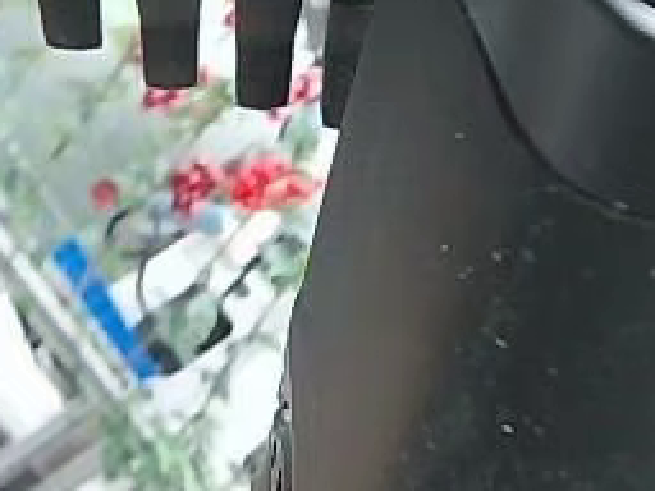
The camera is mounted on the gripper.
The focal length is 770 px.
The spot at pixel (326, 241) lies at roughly 3 in from the camera.
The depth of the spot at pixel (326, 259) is 3 in.
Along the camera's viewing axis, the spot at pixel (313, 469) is 3 in out.
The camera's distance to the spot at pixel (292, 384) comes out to 4 in.
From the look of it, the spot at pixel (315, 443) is 3 in from the camera.
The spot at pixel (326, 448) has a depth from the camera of 3 in.
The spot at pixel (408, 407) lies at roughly 3 in from the camera.
